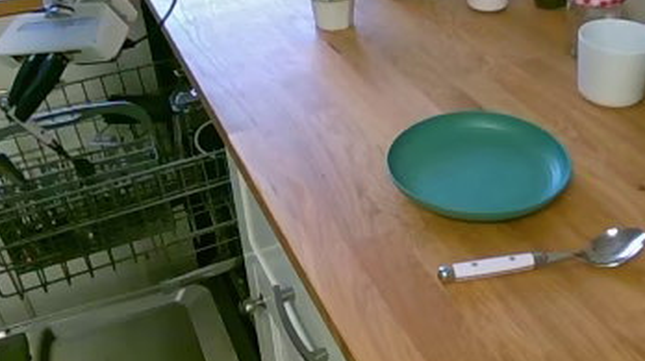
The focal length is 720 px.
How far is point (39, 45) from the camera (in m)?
0.98
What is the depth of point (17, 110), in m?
0.93
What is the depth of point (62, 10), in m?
0.99
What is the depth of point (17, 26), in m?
1.03
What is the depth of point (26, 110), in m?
0.94
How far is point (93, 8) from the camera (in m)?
0.97
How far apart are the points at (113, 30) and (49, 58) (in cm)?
9.4
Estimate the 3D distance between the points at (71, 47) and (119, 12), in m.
0.08
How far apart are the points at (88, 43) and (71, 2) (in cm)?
9.8
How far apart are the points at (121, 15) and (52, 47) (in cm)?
9.7
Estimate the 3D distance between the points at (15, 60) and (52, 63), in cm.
9.6
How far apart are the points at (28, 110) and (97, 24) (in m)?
0.14
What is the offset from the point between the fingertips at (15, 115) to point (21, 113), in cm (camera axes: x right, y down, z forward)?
1.0, -0.2, -0.5
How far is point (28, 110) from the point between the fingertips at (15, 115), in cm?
1.7
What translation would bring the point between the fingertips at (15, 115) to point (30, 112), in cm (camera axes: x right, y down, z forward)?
1.6, -0.5, 0.6
